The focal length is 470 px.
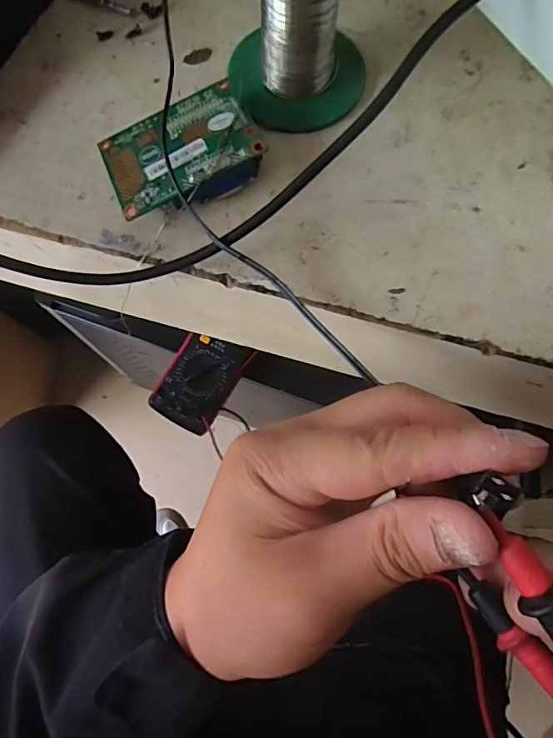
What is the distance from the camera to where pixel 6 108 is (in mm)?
235

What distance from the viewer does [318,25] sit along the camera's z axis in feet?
0.683

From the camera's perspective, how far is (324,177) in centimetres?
22.7

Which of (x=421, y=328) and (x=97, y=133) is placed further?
(x=97, y=133)

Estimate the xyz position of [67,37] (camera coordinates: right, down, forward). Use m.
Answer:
(-0.108, -0.173, 0.245)

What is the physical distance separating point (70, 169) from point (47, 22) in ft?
0.299

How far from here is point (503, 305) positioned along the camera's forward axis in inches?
8.20

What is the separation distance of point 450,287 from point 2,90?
0.242 meters

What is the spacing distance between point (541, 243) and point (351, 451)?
0.499 ft

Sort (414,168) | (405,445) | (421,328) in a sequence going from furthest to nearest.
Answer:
(414,168) → (421,328) → (405,445)

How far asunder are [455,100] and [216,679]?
275mm

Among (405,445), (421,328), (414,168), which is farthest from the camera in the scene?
(414,168)

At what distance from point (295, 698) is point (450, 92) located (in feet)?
1.246

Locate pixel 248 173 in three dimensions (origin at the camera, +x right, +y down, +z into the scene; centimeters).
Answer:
(-1.3, -8.9, 21.3)

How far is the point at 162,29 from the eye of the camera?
250mm

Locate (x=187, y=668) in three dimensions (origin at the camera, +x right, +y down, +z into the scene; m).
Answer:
(-0.029, 0.098, 0.154)

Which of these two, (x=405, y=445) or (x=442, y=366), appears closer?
(x=405, y=445)

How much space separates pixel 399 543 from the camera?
0.422 ft

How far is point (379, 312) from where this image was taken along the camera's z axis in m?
0.208

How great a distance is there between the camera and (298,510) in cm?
14.4

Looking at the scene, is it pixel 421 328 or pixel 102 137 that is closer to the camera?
pixel 421 328

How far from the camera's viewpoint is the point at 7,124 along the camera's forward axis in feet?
0.761

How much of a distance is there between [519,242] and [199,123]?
6.17 inches
